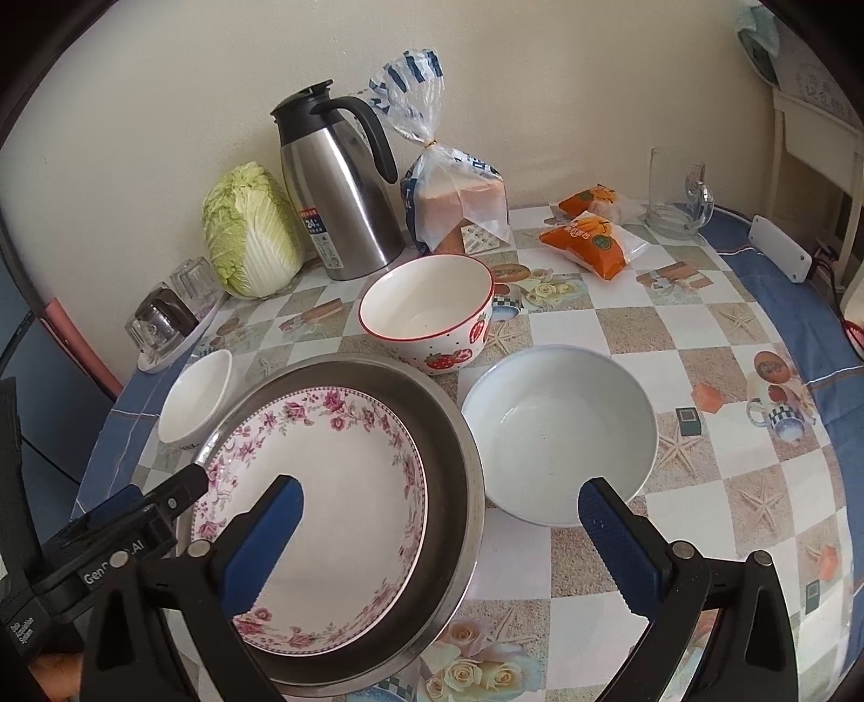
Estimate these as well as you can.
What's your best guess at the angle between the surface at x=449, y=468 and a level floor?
Approximately 15 deg.
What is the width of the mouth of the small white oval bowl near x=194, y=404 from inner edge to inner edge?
Approximately 0.106 meters.
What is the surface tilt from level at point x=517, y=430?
Approximately 38 deg.
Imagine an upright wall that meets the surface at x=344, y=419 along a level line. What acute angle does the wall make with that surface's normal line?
Approximately 41 deg.
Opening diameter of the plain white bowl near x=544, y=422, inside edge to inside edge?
Approximately 0.099 meters.
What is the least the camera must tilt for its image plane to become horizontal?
Approximately 46 deg.
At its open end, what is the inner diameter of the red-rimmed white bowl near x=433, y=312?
Approximately 0.106 meters.
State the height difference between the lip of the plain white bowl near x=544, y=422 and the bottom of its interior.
Approximately 0.040 meters.
